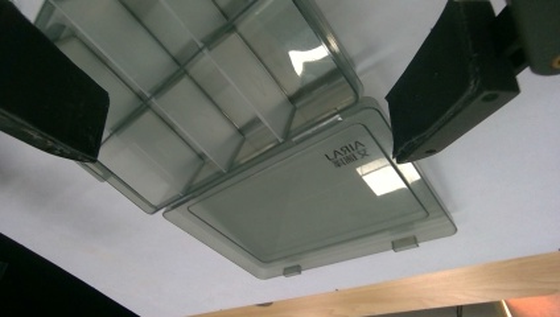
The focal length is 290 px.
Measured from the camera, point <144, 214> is 32 cm away.
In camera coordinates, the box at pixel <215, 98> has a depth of 20 cm.
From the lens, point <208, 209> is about 28 cm away.
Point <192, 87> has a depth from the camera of 19 cm.
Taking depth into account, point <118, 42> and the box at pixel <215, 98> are 7 cm apart.
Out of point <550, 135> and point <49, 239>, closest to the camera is point <550, 135>.
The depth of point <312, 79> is 18 cm.
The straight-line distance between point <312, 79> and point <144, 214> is 25 cm.
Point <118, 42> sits 16 cm from the camera.
